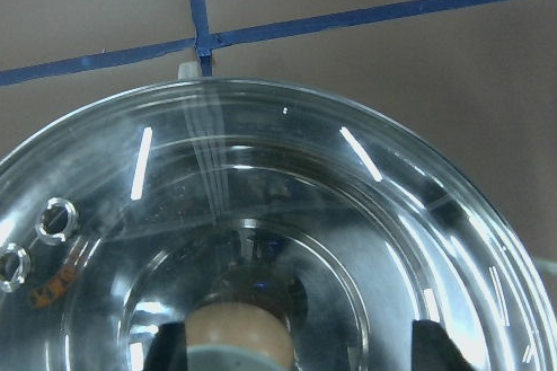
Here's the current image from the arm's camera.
What's the along-axis gap between the gripper tips and the egg @ (230, 323) in centimetres?
=> 7.9 centimetres
What's the along-axis gap between the gripper tips and the lid @ (348, 227) in centimetres?
=> 9.8 centimetres
Is the lid @ (348, 227) on the gripper's right or left side?
=> right
Camera view: the egg @ (230, 323) left or right of the gripper?
=> left
